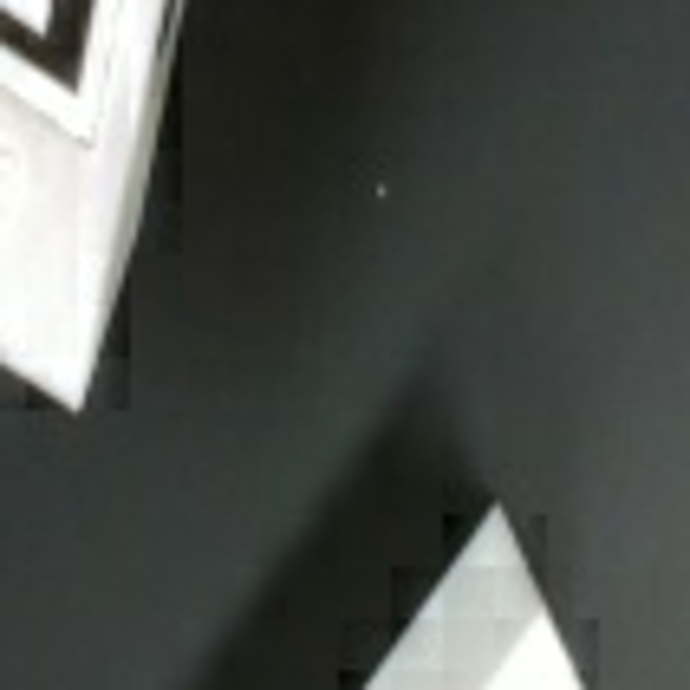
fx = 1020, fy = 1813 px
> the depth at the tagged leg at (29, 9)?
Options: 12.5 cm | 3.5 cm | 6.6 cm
12.5 cm
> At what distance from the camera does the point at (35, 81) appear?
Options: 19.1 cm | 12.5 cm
12.5 cm
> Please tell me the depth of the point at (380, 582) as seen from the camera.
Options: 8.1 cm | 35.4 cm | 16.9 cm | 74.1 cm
16.9 cm
